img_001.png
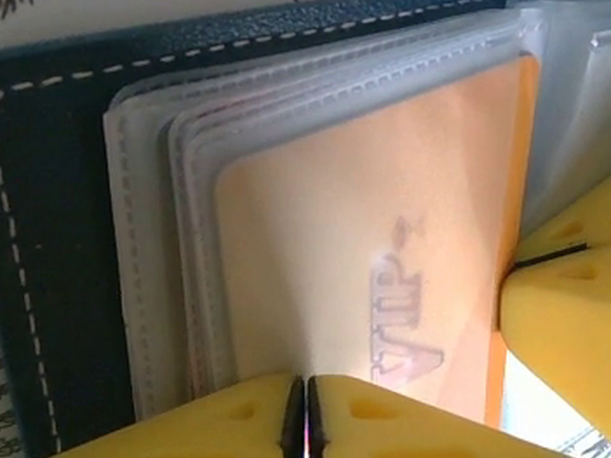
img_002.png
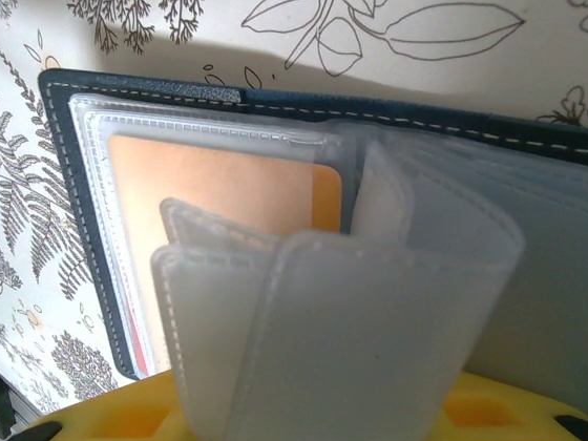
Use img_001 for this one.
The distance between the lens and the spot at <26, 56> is 0.064 m.
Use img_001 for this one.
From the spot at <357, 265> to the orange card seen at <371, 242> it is 0.004 m.
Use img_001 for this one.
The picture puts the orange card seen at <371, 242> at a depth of 0.095 m.
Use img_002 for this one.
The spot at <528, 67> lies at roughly 0.060 m from the camera.
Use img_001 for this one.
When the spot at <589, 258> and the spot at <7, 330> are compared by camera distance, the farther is the spot at <589, 258>.
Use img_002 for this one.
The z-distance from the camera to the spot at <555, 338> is 0.061 m.
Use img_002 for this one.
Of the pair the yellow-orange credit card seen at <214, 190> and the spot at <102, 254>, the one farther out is the spot at <102, 254>.
